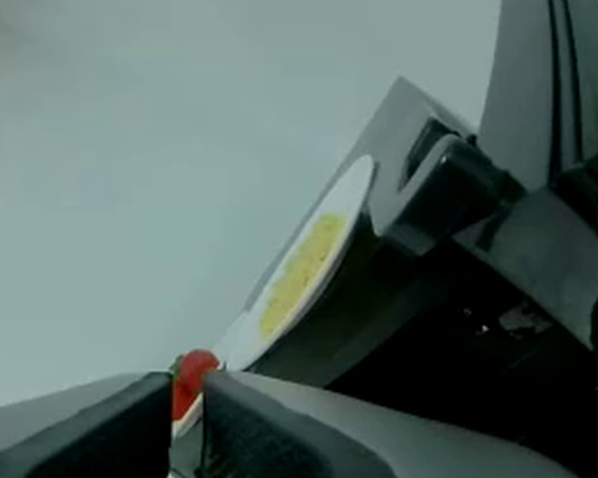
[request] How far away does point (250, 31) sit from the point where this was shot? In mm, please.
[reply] about 730 mm
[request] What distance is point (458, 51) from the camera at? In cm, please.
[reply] about 63.1 cm
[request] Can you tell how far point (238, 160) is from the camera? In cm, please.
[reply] about 97.8 cm
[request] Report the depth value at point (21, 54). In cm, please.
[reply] about 87.4 cm
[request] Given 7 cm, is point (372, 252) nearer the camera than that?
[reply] no
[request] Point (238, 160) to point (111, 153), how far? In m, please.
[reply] about 0.368 m
